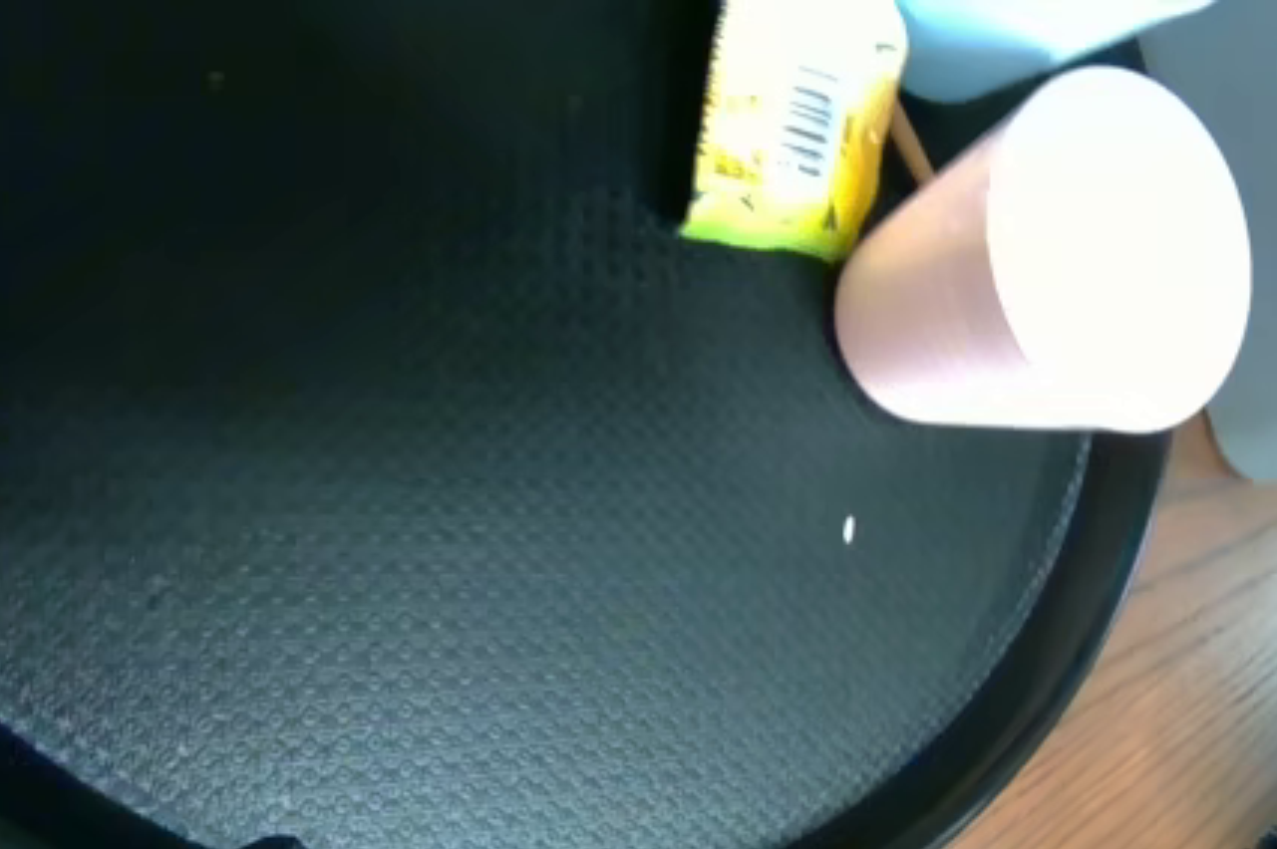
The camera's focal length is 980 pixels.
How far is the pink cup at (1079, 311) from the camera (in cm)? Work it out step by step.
Actual size ≈ 7.4 cm
Endpoints: (955, 164), (1173, 422)
Size in pixels = √((1173 − 955)² + (422 − 164)²) = 338 px
Distance from the camera = focal length × actual size ÷ size in pixels = 980 × 7.4 ÷ 338 = 21.5 cm
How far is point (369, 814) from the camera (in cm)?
21.6
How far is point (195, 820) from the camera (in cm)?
20.0
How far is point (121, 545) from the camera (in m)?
0.194
